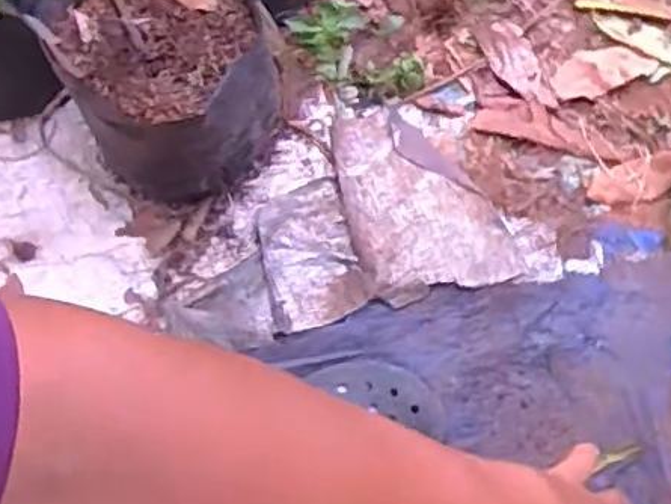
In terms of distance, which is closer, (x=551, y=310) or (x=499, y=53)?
(x=551, y=310)

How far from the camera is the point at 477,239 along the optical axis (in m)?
0.831

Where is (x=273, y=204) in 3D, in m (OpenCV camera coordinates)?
(-0.063, -0.048, 0.855)

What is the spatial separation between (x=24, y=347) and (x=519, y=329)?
0.625 metres

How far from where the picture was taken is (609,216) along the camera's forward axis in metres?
0.853

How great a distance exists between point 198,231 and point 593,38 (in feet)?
1.571

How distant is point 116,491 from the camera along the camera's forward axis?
0.260 metres

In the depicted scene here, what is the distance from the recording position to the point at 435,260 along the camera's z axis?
2.670 feet

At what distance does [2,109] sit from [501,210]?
0.547 m

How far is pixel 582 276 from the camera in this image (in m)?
0.829

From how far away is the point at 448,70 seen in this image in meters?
0.907

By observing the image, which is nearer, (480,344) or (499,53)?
(480,344)

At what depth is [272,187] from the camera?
87.0 cm

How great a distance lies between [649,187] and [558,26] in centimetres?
20.9

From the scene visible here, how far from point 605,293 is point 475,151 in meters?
0.195

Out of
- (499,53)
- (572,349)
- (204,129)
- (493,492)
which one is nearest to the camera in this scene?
(493,492)

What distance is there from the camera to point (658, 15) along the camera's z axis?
92.2 cm

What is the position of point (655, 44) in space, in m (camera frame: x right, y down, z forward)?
(0.353, -0.229, 0.918)

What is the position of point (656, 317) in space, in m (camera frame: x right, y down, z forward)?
(0.305, 0.062, 0.807)

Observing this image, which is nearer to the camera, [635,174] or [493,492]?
[493,492]

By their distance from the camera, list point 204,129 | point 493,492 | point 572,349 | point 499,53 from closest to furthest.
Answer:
point 493,492
point 204,129
point 572,349
point 499,53

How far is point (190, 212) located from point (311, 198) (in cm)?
12.9

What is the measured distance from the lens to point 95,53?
75.3 centimetres
